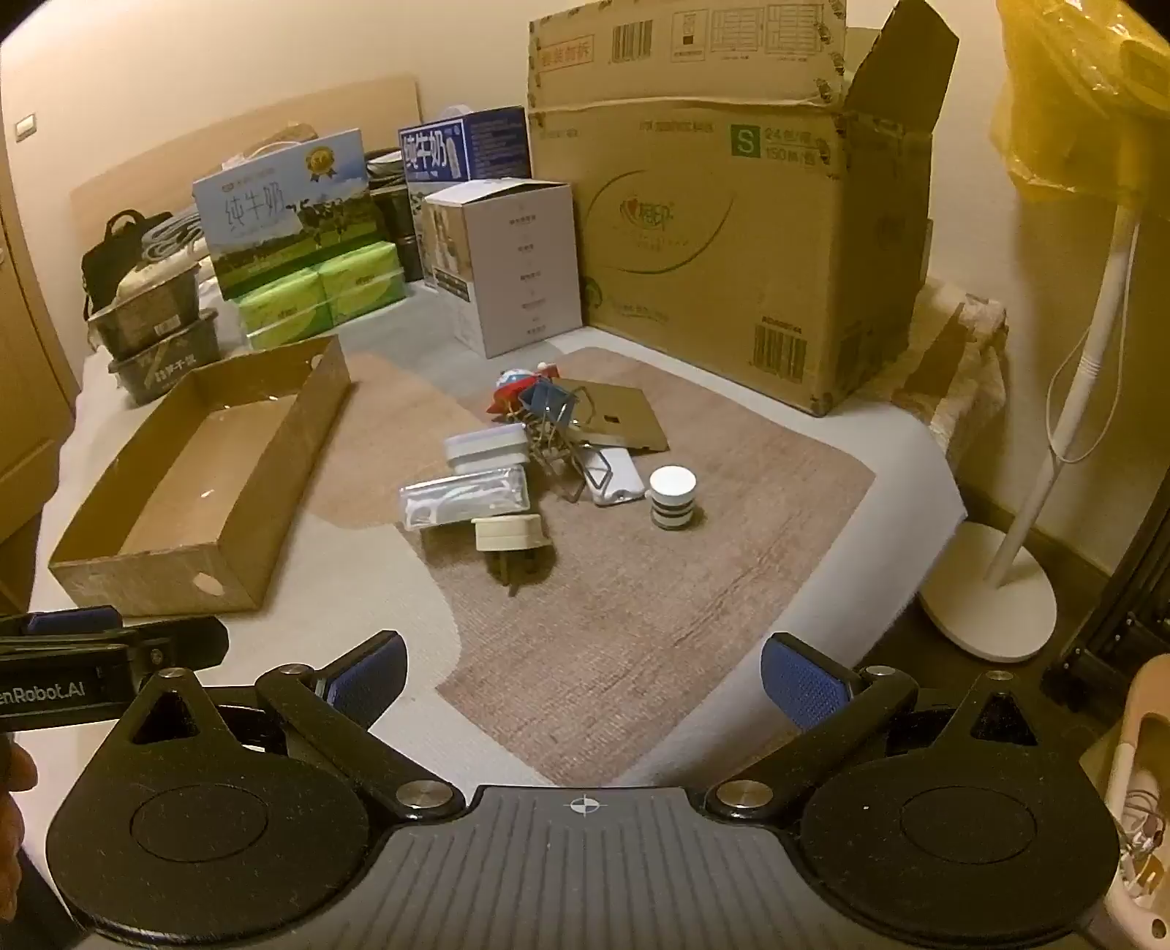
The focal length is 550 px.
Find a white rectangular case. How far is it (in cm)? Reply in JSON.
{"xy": [485, 444], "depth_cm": 38.1}
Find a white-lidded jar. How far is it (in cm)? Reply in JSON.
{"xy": [671, 498], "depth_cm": 35.7}
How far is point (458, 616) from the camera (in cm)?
33.3
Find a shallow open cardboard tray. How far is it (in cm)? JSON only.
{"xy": [154, 584], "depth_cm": 30.9}
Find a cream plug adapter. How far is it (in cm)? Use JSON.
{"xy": [508, 534], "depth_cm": 33.2}
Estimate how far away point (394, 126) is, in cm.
160.6
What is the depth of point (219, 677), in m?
0.29
